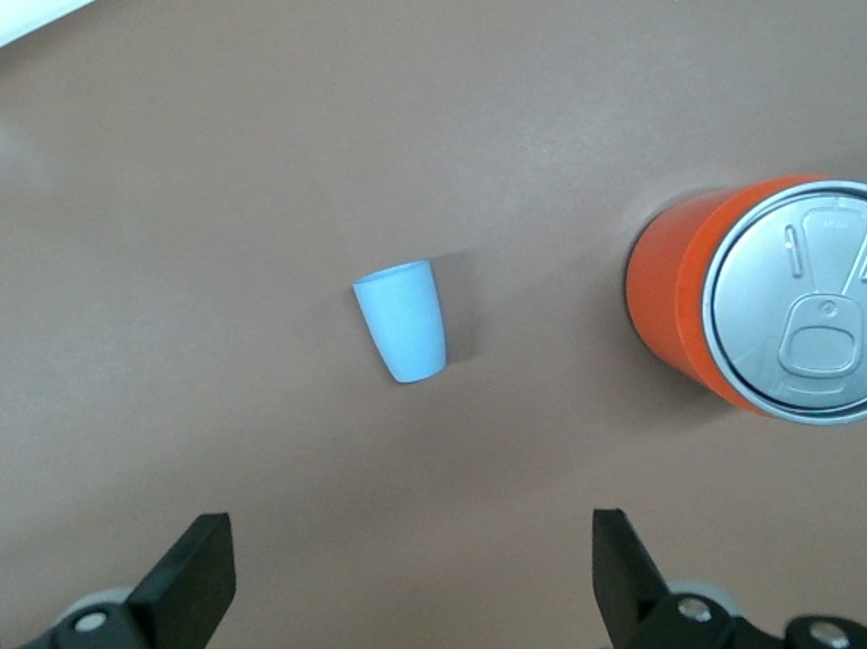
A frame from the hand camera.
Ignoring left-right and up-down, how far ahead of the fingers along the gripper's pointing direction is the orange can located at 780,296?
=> 9.7 in
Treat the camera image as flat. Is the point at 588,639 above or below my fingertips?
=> below
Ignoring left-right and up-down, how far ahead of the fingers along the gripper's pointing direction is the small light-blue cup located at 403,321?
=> 15.8 in
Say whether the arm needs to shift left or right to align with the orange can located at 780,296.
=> right
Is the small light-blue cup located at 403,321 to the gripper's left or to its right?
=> left
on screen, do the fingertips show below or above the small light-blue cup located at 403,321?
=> below
